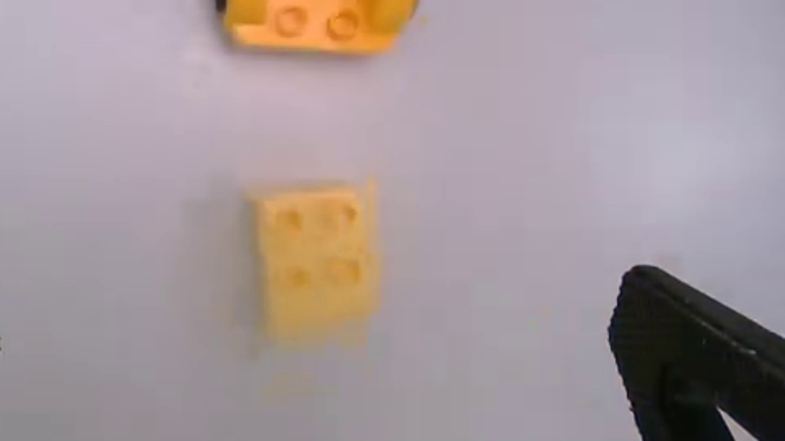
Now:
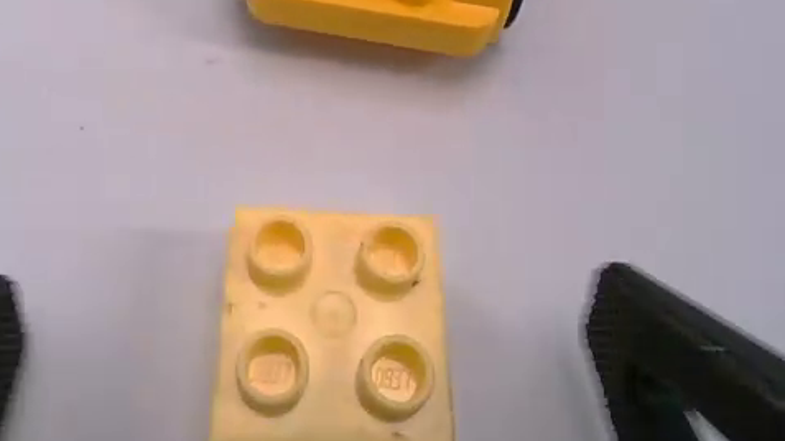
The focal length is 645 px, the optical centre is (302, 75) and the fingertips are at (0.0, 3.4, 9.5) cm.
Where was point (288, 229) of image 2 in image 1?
[291, 213]
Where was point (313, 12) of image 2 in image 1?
[279, 48]
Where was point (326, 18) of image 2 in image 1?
[287, 49]
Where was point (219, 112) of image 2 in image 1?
[221, 111]
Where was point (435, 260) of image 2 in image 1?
[364, 215]
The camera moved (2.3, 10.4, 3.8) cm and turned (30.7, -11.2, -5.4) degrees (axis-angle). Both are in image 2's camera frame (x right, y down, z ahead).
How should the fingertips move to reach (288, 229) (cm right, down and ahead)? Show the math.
Same point in image 1: (291, 213)
Lens distortion: small
Corrected for the turn = (291, 213) rotated by (-30.7, 11.2, 5.4) degrees = (401, 684)
Disparity in y = 684 - 229 = 455 px
Pixels from centre = 684 - 75 = 609 px
Depth = (focal length * move down - pixels from centre * move ahead) / disparity = (645 * 10.4 - 609 * 3.8) / 455 = (6708 - 2314.2) / 455 = 4393.8 / 455 = 9.7 cm
Right of the camera = (x - centre x) * depth / focal length = (288 - 302) * 9.7 / 645 = -0.2 cm
Down from the camera = (y - centre y) * depth / focal length = (229 - 75) * 9.7 / 645 = 2.3 cm
From the fingertips = (right, down, depth) - fingertips = (-0.2, 2.3, 9.7) - (0.0, 3.4, 9.5) = (-0.2, -1.1, 0.2) cm
Between the fingers? maybe
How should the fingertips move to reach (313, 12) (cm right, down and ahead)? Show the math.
Same point in image 1: (279, 48)
Lens distortion: small
Corrected for the turn = (279, 48) rotated by (-30.7, 11.2, 5.4) degrees = (399, 430)
Disparity in y = 430 - 12 = 418 px
Pixels from centre = 430 - 75 = 355 px
Depth = (focal length * move down - pixels from centre * move ahead) / disparity = (645 * 10.4 - 355 * 3.8) / 418 = (6708 - 1349) / 418 = 5359 / 418 = 12.8 cm
Right of the camera = (x - centre x) * depth / focal length = (313 - 302) * 12.8 / 645 = 0.2 cm
Down from the camera = (y - centre y) * depth / focal length = (12 - 75) * 12.8 / 645 = -1.3 cm
From the fingertips = (right, down, depth) - fingertips = (0.2, -1.3, 12.8) - (0.0, 3.4, 9.5) = (0.2, -4.7, 3.3) cm
Between the fingers? no
